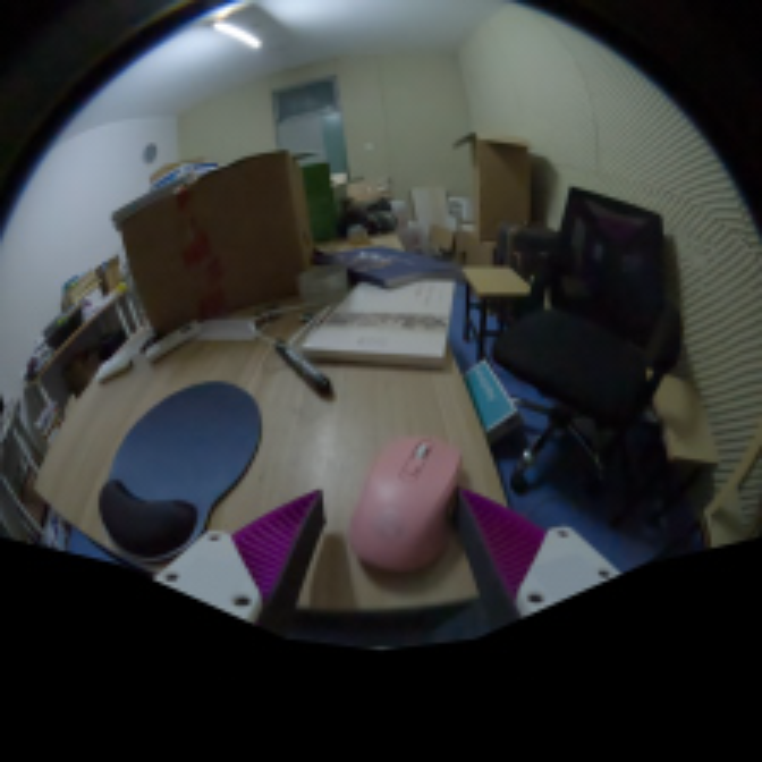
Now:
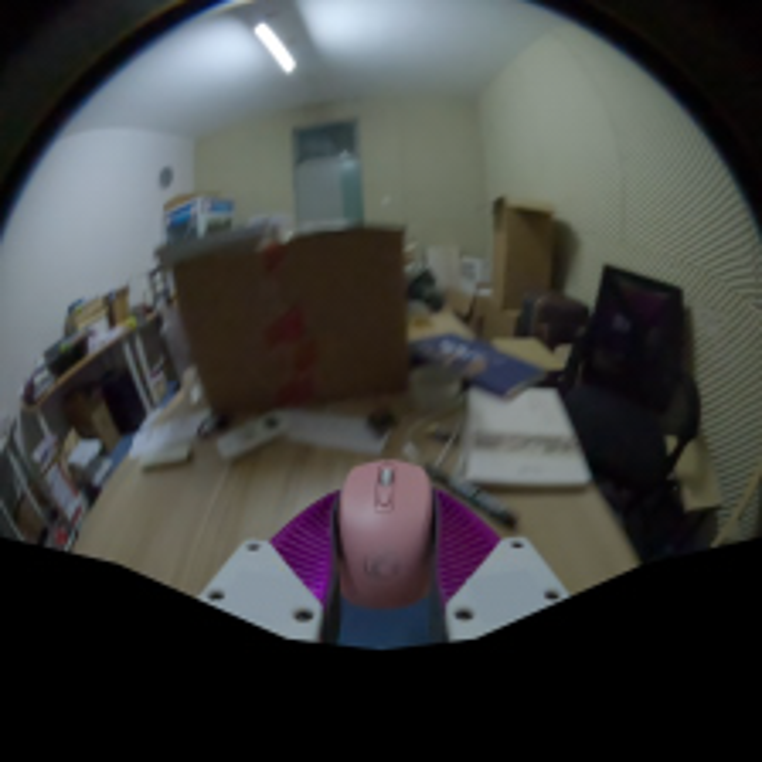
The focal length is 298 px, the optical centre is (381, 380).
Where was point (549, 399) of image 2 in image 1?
[441, 288]
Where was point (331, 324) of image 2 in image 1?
[230, 240]
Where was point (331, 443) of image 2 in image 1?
[222, 337]
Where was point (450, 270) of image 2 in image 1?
[437, 209]
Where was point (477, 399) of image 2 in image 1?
[360, 291]
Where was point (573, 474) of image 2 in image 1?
[426, 348]
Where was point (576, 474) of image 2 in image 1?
[431, 349]
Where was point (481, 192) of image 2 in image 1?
[466, 135]
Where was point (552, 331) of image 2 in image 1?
[524, 259]
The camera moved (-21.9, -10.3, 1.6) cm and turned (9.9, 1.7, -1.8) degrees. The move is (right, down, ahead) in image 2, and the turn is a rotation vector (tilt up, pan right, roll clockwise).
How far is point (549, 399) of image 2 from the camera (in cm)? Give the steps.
Match in image 1: (441, 288)
Lens distortion: too large to triangulate
Depth: about 48.7 cm
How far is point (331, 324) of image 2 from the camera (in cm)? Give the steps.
Match in image 1: (230, 240)
Lens distortion: too large to triangulate
Depth: about 49.9 cm
